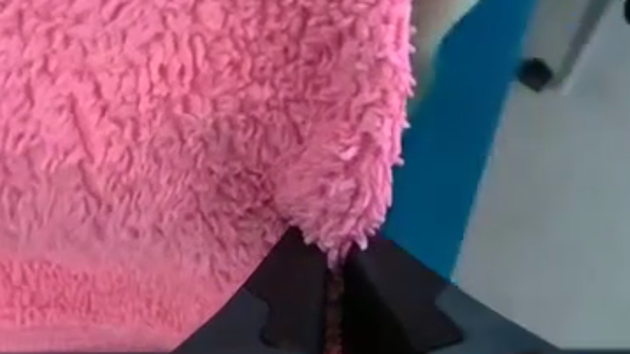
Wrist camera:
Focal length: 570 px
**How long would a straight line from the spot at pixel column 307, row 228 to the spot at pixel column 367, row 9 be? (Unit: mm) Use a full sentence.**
The distance separating the spot at pixel column 307, row 228 and the spot at pixel column 367, row 9 is roughly 37 mm.

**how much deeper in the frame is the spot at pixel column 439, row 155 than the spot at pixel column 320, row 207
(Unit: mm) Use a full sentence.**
Taking the spot at pixel column 320, row 207 as the reference, the spot at pixel column 439, row 155 is farther away by 60 mm.

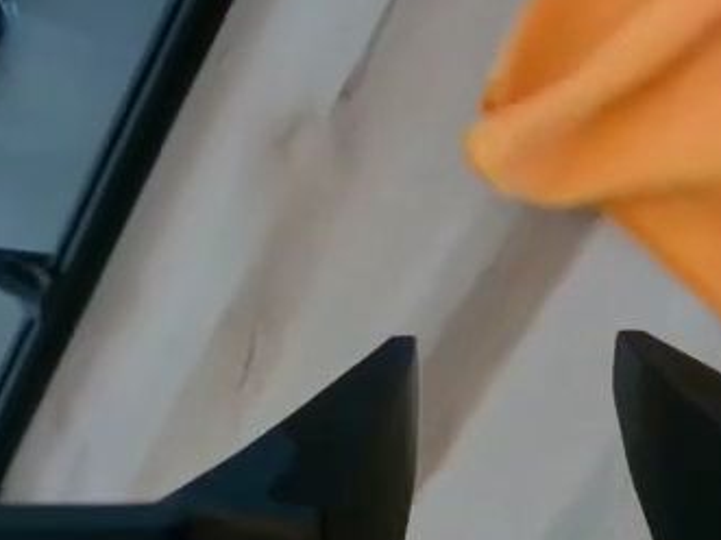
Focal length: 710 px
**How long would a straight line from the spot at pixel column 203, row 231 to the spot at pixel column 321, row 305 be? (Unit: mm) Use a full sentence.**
The distance separating the spot at pixel column 203, row 231 and the spot at pixel column 321, row 305 is roughly 87 mm.

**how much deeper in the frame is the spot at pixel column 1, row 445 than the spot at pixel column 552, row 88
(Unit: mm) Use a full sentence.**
Taking the spot at pixel column 552, row 88 as the reference, the spot at pixel column 1, row 445 is farther away by 224 mm.

